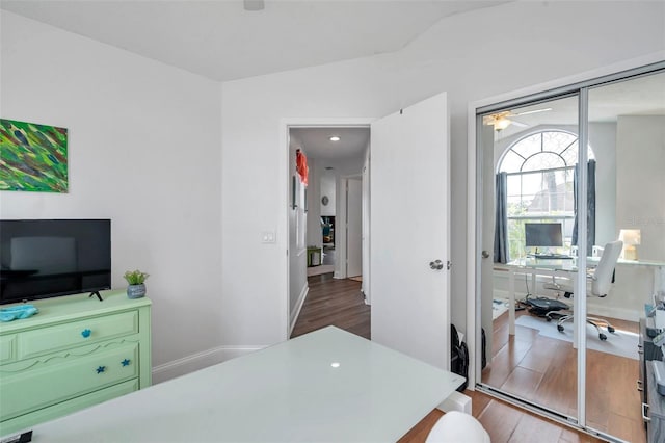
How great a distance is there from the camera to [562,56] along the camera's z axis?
5.84ft

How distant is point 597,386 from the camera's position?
179cm

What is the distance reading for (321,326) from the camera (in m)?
3.47

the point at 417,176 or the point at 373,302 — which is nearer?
the point at 417,176

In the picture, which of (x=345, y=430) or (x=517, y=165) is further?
(x=517, y=165)

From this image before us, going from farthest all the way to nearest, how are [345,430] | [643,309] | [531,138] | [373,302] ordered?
[373,302] > [531,138] > [643,309] > [345,430]

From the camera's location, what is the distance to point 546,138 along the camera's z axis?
1.98m

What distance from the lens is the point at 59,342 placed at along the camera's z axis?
1576 millimetres

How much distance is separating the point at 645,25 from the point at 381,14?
1.41 metres

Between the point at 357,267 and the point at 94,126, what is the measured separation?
16.0 feet

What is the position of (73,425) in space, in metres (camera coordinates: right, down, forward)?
(-0.67, 0.53, 0.79)

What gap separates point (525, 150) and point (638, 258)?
2.91ft

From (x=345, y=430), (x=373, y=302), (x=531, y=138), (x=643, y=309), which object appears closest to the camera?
(x=345, y=430)

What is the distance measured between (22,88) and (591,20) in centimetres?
332

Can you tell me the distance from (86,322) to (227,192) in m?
1.36

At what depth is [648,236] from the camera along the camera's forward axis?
64.0 inches

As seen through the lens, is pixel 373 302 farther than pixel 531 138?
Yes

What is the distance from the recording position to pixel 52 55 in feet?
6.26

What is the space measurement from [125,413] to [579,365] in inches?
89.3

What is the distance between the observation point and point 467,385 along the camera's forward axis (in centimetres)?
219

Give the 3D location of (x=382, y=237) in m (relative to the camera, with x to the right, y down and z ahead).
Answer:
(0.41, 0.13, 2.46)

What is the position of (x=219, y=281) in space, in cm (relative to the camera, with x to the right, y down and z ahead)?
(-99, 53, 266)

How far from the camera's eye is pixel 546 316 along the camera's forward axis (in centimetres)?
205
